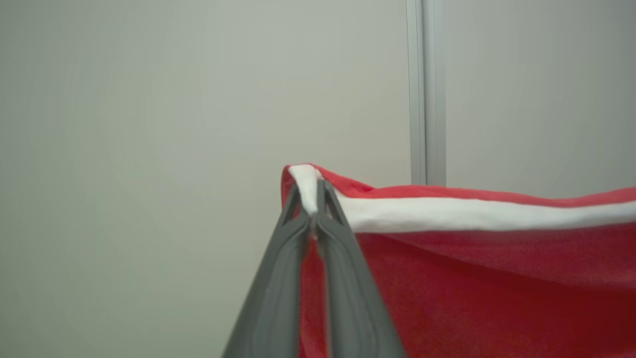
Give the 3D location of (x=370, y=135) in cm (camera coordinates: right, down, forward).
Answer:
(10.0, -6.8, 46.1)

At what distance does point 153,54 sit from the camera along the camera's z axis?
0.45m

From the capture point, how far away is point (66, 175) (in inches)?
17.60

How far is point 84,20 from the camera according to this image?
1.450 ft

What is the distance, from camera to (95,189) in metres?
0.45

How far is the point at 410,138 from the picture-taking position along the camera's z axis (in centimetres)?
46.4

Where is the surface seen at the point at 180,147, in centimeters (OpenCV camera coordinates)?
(-25.6, -4.5, 45.2)

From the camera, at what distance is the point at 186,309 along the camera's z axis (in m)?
0.46

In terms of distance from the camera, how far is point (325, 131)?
45.9cm

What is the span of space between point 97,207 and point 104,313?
20.9 centimetres

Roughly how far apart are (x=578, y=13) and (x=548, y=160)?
31.1 cm

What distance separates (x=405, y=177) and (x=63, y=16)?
2.419 feet

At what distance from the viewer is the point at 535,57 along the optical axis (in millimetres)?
465

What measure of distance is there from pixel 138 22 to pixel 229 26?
176 mm
